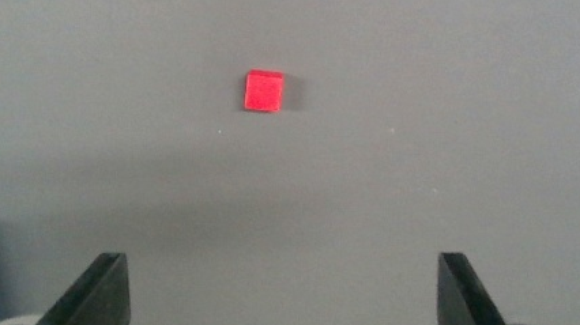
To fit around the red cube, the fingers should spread 3.8 centimeters.
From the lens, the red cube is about 54.8 centimeters away.
